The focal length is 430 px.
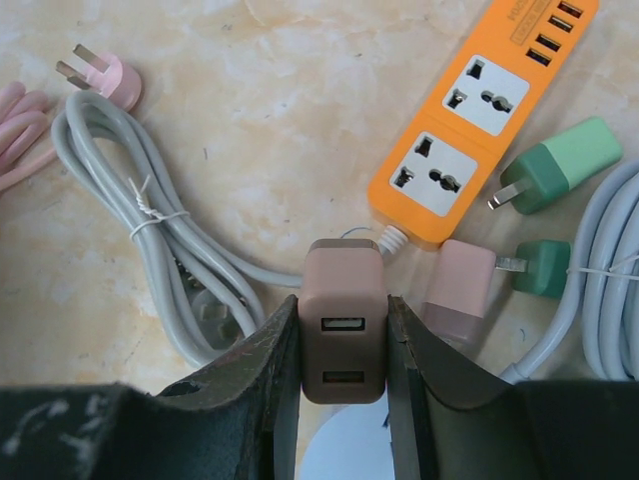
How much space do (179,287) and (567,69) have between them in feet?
0.807

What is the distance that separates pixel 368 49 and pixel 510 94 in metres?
0.093

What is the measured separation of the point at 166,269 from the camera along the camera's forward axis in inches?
8.77

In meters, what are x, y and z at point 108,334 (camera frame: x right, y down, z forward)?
(-0.124, 0.056, 0.265)

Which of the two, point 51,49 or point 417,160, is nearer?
point 417,160

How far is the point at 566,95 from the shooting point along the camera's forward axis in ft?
0.770

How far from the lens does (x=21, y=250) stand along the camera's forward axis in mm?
283

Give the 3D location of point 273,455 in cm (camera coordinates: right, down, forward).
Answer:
(-0.8, 3.5, 7.2)

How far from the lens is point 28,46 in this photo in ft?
0.991

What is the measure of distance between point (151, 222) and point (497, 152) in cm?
17.8

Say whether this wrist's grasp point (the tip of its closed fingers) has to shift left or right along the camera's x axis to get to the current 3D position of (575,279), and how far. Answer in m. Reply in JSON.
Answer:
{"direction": "right", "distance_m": 0.094}

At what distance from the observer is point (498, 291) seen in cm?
22.8

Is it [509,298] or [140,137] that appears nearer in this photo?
[509,298]

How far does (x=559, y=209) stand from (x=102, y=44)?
30.1 centimetres

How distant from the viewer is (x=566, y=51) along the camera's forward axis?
0.682 ft

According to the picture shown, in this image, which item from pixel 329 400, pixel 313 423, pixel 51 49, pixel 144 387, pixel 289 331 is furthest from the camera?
pixel 51 49

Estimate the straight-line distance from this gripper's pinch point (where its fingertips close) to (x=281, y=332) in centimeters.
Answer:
4.7

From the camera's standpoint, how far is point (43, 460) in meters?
0.032

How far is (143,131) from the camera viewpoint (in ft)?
0.864

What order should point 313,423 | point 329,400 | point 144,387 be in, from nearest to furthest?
point 329,400 < point 313,423 < point 144,387

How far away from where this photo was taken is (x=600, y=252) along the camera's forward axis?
157 millimetres

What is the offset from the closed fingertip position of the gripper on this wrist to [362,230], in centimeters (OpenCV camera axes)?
(1.5, -2.7, 9.7)

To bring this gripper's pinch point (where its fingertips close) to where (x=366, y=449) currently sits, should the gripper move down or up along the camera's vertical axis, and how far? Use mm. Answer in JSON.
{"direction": "down", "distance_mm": 69}

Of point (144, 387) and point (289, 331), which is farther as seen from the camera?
point (144, 387)

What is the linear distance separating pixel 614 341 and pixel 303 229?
0.163 metres

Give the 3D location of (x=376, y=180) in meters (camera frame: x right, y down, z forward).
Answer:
(0.029, -0.030, 0.218)

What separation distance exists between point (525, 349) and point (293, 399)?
0.175 m
